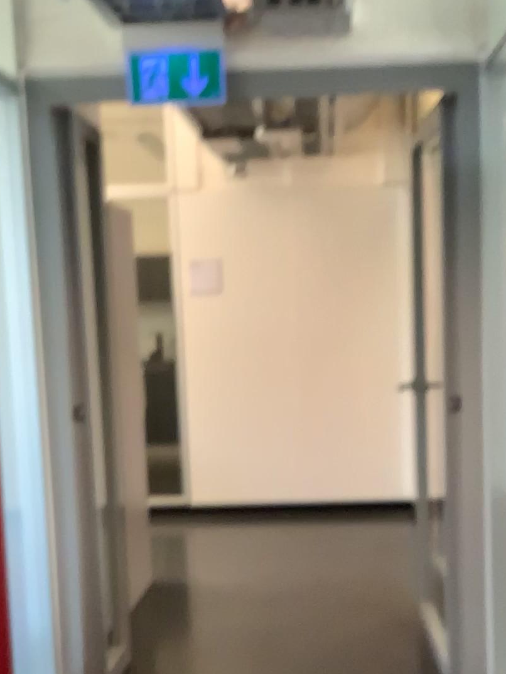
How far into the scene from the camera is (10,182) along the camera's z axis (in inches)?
131

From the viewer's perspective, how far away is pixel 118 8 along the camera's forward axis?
3374 millimetres

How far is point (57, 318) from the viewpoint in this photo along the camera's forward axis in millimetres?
3628

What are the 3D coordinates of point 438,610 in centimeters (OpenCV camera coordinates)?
(70, 104, 377)

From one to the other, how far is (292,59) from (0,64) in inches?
37.1

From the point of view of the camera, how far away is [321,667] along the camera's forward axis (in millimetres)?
3875

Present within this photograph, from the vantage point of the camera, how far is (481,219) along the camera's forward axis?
3351mm

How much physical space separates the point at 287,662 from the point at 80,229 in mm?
1846

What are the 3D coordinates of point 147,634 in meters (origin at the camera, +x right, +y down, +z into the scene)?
(-0.46, 1.28, 4.34)

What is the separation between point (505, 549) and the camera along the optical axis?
10.00ft

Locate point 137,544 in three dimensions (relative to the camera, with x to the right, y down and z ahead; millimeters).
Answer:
(-534, 960, 4665)

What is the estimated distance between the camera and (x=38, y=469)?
137 inches

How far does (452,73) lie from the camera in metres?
3.38

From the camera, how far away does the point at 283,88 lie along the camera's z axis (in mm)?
3436
